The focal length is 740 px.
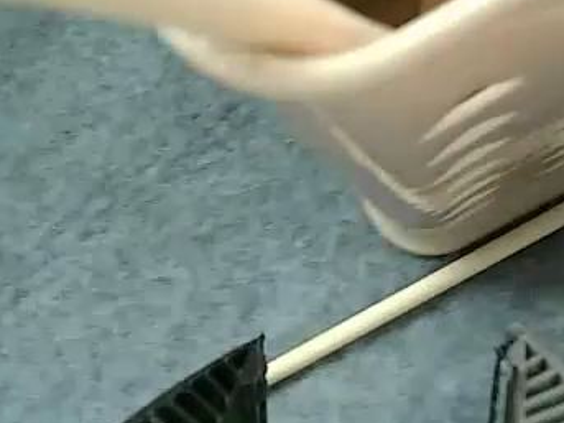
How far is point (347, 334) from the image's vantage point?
21.3cm

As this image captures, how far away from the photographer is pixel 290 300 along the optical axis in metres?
0.221

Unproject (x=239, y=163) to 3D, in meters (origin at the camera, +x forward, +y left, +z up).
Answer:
(0.233, 0.013, 0.015)

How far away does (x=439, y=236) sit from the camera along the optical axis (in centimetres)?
19.6

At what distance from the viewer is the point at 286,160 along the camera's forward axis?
0.229 m

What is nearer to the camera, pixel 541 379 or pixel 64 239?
pixel 541 379

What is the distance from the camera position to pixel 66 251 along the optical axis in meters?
0.243

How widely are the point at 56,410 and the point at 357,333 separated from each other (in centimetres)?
9.9

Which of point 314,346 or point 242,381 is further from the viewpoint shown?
point 314,346

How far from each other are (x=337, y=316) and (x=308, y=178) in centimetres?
4.3

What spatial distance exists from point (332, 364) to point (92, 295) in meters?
0.081

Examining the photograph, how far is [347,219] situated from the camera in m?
0.221

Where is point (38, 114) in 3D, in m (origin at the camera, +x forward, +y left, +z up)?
(0.254, 0.081, 0.032)

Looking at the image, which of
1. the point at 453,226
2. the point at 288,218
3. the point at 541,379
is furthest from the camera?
the point at 288,218

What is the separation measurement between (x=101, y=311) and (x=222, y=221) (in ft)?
0.159

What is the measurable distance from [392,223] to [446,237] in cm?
1.5

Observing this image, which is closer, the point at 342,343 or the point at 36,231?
the point at 342,343

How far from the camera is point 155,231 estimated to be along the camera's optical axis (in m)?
0.236

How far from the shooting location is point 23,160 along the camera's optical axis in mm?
252

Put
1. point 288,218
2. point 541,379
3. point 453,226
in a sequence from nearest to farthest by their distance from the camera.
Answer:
1. point 541,379
2. point 453,226
3. point 288,218

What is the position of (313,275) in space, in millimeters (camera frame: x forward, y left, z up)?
(221, -9, -19)

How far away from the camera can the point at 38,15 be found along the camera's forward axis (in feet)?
0.856

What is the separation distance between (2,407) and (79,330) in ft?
0.117
